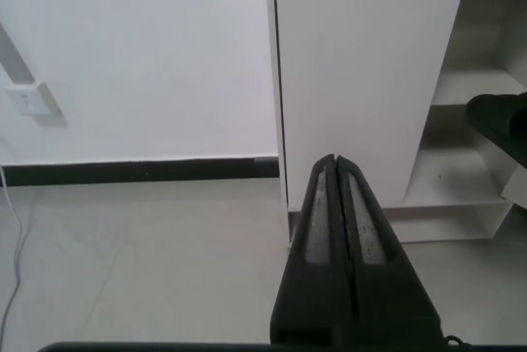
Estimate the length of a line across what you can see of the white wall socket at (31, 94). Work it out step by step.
Real size: about 6.3 cm
Endpoints: (30, 84), (35, 114)
Size in the image = sqrt((35 - 30)^2 + (114 - 84)^2) = 30 px
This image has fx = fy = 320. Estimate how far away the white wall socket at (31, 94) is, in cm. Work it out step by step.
Distance = focal length * real size / size in the image = 320 * 6.3 / 30 = 67.2 cm
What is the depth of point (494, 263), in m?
0.665
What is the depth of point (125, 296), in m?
0.591
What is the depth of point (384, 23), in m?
0.378
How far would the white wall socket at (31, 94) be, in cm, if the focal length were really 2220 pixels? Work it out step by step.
Distance = focal length * real size / size in the image = 2220 * 6.3 / 30 = 466.2 cm
